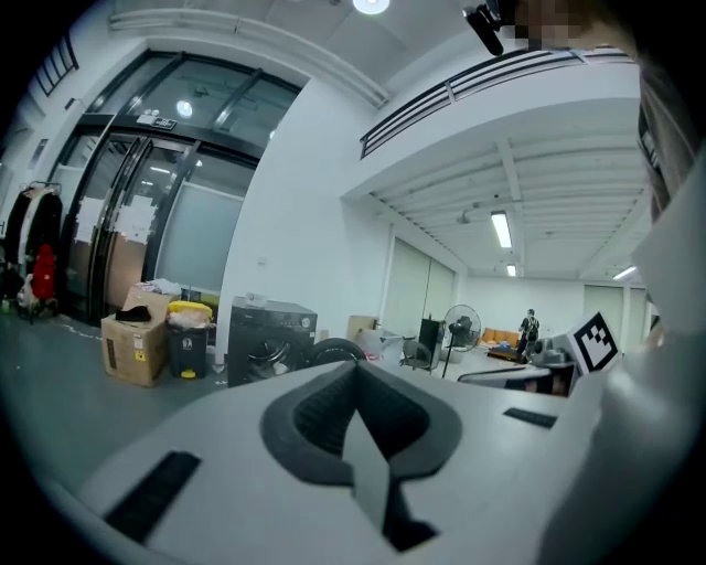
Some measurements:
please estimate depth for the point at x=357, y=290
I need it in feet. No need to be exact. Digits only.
8
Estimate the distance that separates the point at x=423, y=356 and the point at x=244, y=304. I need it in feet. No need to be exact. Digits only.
9
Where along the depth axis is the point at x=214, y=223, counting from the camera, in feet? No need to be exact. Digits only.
5
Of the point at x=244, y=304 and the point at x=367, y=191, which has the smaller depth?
point at x=244, y=304
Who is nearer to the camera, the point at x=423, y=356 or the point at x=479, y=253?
point at x=423, y=356
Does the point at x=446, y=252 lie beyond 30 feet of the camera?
nope
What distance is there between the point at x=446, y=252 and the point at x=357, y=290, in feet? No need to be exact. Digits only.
10
